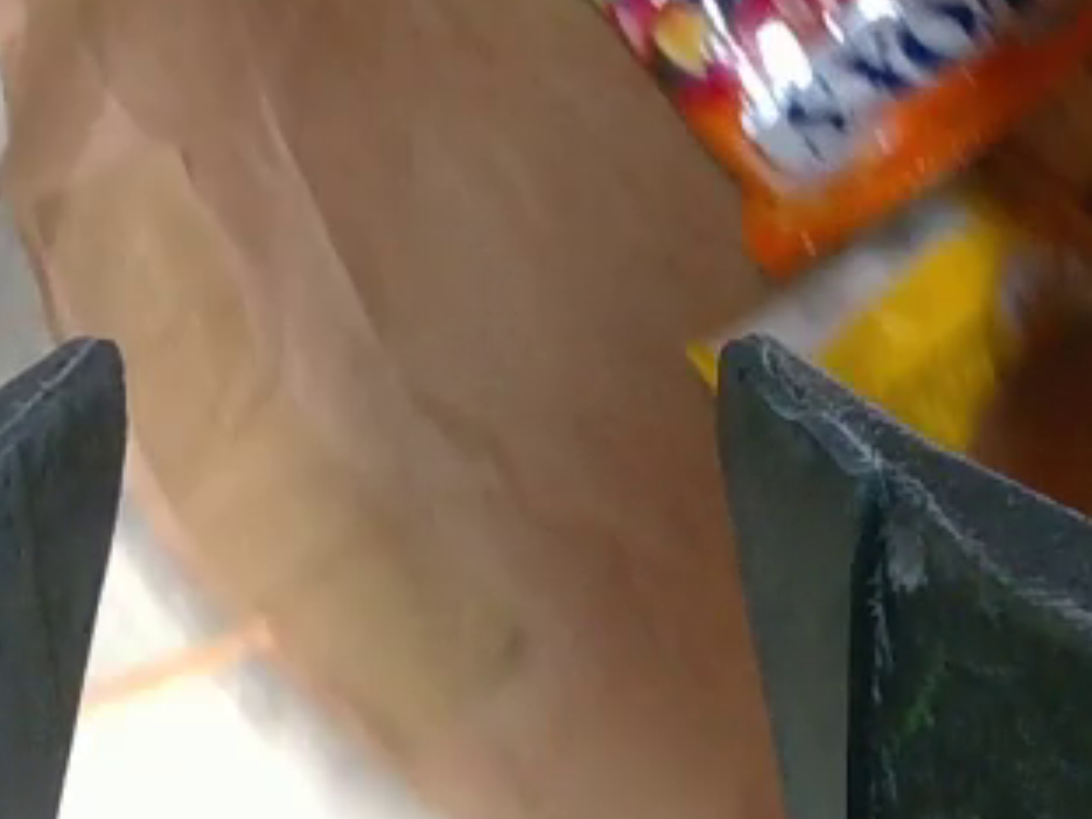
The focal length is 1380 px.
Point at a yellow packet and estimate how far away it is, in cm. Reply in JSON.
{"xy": [932, 302], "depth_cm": 36.6}
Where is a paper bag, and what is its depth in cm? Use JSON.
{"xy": [393, 232], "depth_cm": 36.2}
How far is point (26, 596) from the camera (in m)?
0.113
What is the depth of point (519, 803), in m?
0.317
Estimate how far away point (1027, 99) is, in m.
0.364
